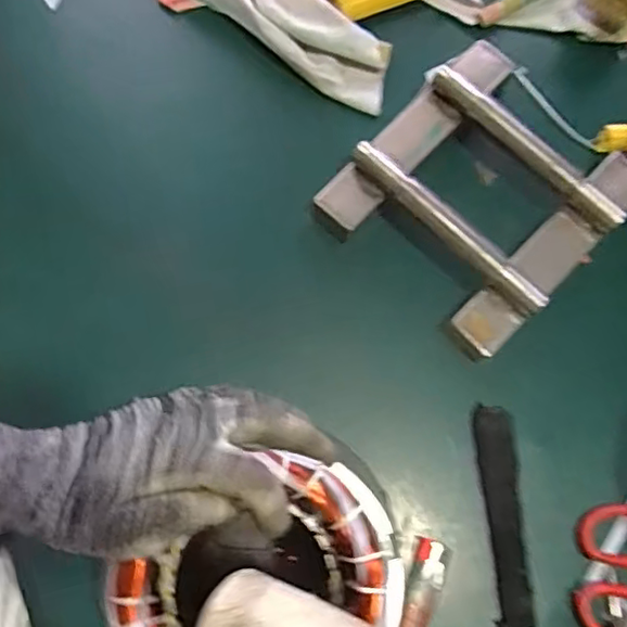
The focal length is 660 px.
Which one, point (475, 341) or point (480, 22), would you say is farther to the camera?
point (480, 22)

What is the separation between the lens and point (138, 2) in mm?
569

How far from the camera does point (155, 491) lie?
29.6 cm

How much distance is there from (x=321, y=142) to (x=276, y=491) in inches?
12.71

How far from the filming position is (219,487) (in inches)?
11.64

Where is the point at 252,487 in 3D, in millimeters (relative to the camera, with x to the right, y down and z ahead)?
(-28, 80, 299)

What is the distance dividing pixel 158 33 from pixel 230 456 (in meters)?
0.414

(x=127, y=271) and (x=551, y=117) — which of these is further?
(x=551, y=117)

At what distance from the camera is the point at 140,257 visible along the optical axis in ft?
1.715

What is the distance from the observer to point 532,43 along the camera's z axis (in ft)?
1.944

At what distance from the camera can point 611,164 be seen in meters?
0.535

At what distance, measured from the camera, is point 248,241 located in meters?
0.526

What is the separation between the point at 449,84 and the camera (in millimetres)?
526

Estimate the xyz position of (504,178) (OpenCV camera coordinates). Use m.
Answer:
(0.154, -0.109, 0.551)

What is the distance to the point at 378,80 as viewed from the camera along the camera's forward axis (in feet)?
1.841

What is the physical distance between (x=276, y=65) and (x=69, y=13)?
0.606 ft

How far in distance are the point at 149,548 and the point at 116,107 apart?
38.5 cm

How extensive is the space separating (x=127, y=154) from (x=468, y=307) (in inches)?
11.63

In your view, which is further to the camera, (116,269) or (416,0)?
(416,0)

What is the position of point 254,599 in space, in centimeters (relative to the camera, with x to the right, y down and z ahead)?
(-2.4, 11.8, 26.7)

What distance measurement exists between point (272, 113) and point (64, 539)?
1.239ft
